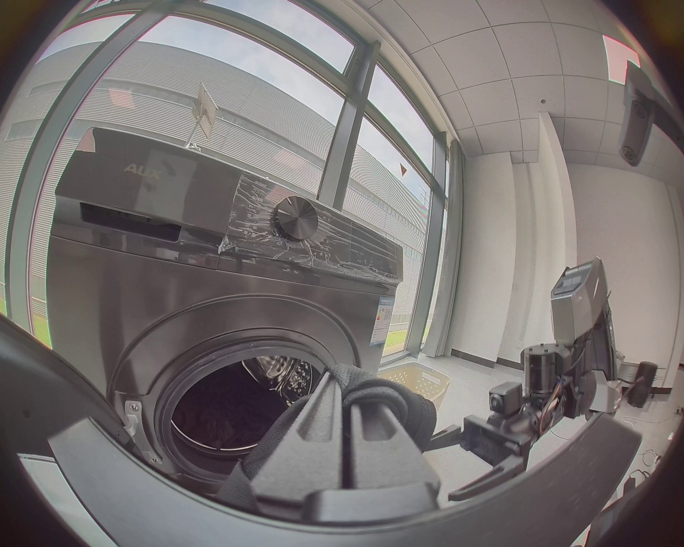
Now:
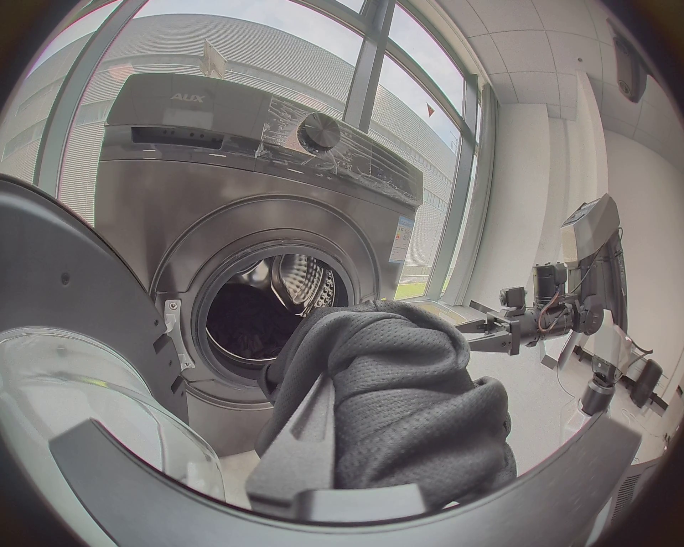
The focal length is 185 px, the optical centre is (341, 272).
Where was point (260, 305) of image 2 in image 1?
[231, 382]
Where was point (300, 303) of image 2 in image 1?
[274, 377]
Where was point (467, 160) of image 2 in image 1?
[438, 213]
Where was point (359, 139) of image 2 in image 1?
[338, 222]
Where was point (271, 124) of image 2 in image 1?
[238, 211]
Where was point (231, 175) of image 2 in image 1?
[191, 273]
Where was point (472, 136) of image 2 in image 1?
[442, 190]
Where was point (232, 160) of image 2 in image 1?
[193, 257]
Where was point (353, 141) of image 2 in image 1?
[331, 225]
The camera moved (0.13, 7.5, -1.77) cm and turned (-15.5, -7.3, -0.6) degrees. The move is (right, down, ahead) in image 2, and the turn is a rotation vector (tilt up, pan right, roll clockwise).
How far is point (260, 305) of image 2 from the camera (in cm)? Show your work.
In image 1: (231, 382)
Lens distortion: too large to triangulate
Depth ≈ 57.2 cm
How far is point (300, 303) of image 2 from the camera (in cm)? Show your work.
In image 1: (274, 377)
Lens distortion: too large to triangulate
Depth ≈ 67.9 cm
